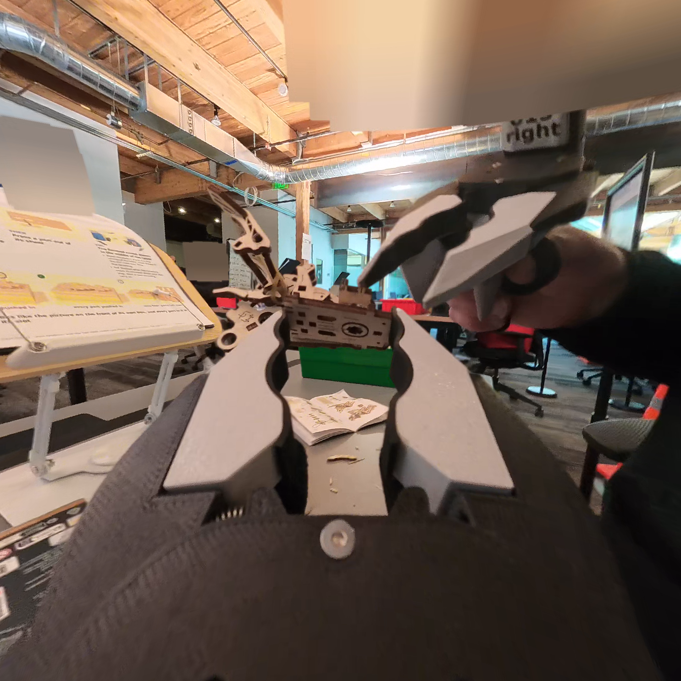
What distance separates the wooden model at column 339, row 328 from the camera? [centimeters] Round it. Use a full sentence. The camera's distance to the wooden model at column 339, row 328 comes out to 13 centimeters.
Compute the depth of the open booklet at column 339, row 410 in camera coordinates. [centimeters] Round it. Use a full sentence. The camera is separated from the open booklet at column 339, row 410 by 56 centimeters.
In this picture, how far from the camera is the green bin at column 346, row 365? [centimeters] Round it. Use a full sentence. The estimated depth of the green bin at column 346, row 365 from the camera is 74 centimeters.
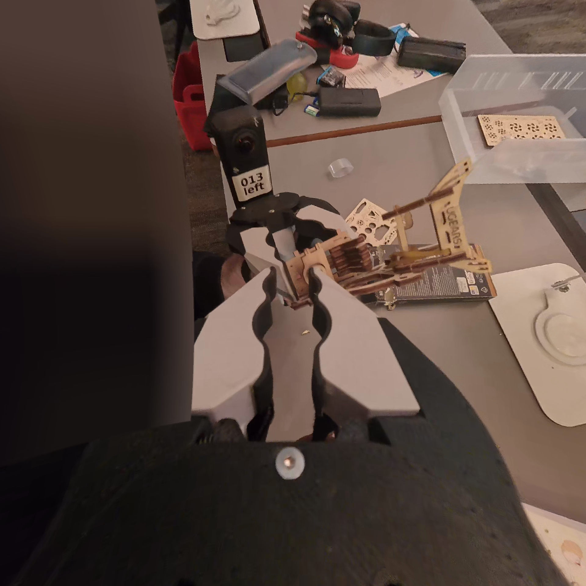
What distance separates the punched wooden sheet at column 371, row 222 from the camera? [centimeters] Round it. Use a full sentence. The camera's distance to the punched wooden sheet at column 371, row 222 comes out to 44 centimeters.
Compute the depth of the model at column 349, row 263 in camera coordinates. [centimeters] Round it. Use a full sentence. The camera is separated from the model at column 349, row 263 by 16 centimeters.
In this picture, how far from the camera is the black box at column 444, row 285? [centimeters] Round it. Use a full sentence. The estimated depth of the black box at column 444, row 285 from the camera is 38 centimeters.
